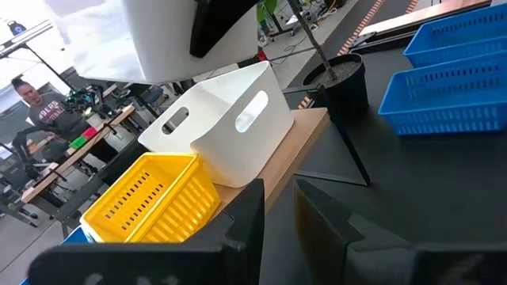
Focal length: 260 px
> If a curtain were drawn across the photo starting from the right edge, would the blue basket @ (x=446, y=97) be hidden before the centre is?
Yes.
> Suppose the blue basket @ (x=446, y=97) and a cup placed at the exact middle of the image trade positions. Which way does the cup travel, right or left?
Right.
